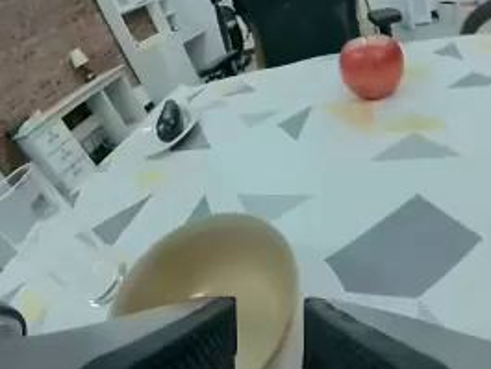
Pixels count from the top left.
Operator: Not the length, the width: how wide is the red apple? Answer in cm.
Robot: 7.4 cm
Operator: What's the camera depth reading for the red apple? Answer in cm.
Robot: 30.0 cm
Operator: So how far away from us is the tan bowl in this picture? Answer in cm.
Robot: 17.8 cm
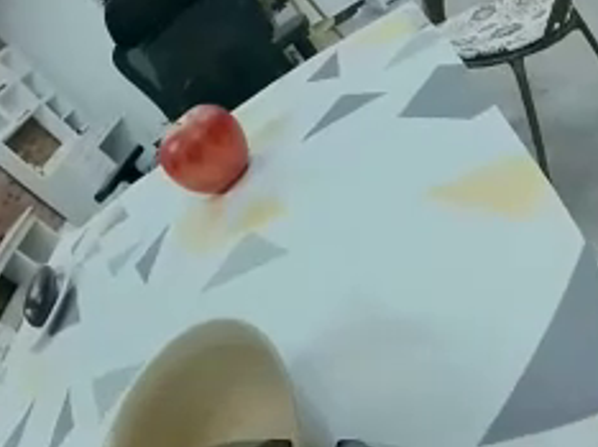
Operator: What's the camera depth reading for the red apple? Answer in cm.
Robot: 31.1 cm
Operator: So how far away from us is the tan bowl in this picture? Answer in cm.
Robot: 15.0 cm
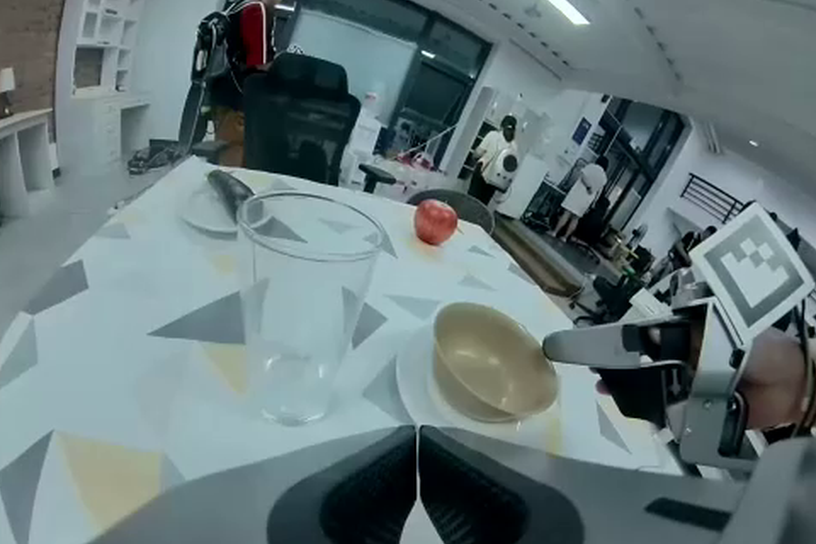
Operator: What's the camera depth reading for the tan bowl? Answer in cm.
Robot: 24.3 cm
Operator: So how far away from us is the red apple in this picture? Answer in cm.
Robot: 42.7 cm
